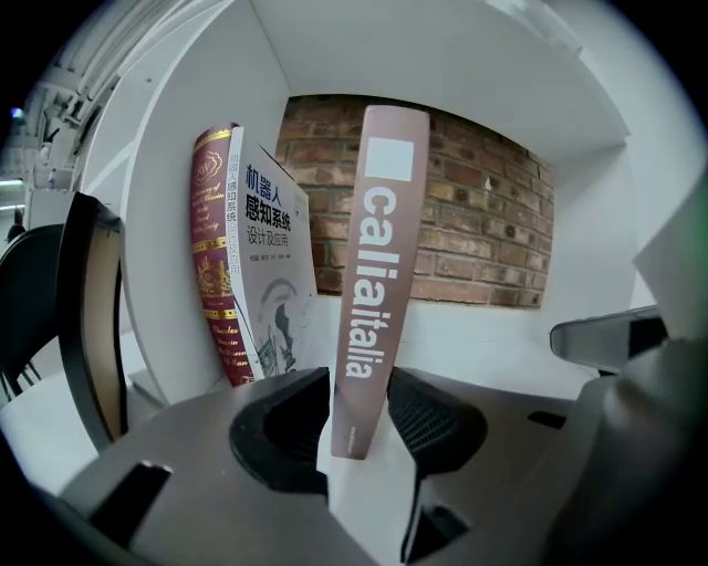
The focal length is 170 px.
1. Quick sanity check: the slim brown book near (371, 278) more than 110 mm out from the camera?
Nope
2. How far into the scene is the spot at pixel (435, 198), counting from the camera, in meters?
0.338 m
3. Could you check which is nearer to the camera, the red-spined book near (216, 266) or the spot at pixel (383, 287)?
The spot at pixel (383, 287)
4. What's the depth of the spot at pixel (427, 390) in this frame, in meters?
0.061 m
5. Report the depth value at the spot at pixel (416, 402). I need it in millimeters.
64 mm
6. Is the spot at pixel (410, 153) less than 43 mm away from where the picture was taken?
Nope
